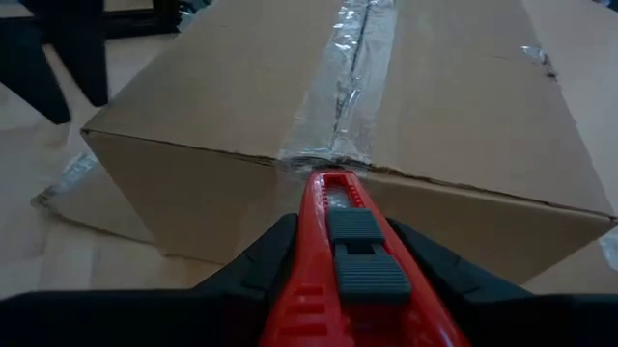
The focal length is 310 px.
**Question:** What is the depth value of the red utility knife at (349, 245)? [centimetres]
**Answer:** The depth is 7.7 centimetres.

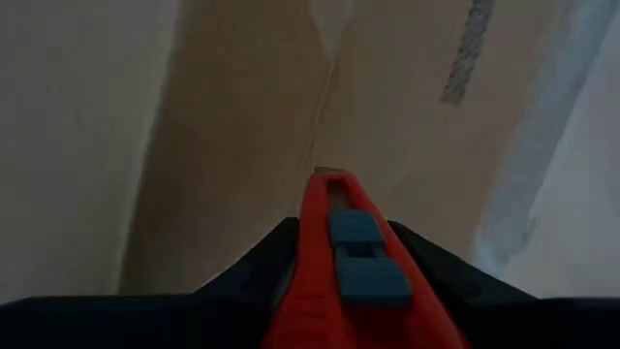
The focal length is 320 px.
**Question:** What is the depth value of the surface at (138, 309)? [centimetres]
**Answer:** The depth is 3.5 centimetres.

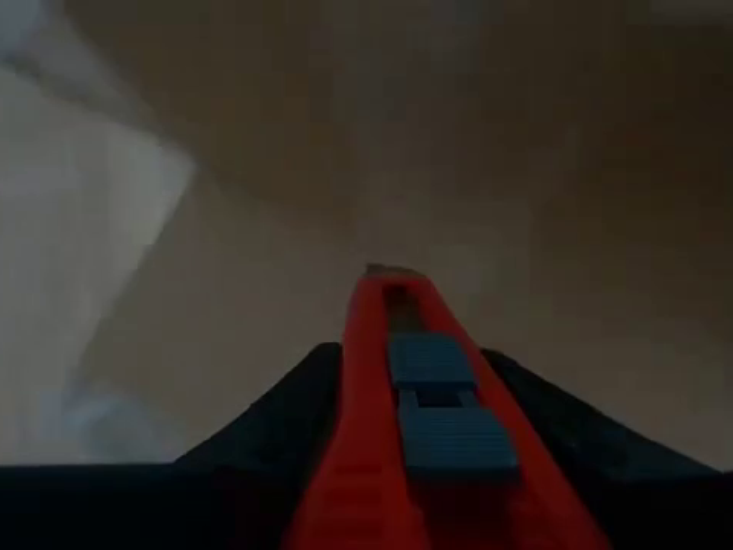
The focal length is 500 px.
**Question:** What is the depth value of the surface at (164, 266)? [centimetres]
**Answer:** The depth is 26.5 centimetres.

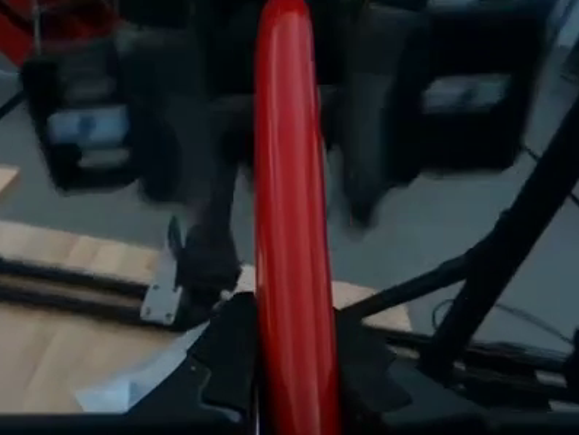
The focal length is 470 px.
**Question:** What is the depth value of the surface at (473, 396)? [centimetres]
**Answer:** The depth is 71.9 centimetres.

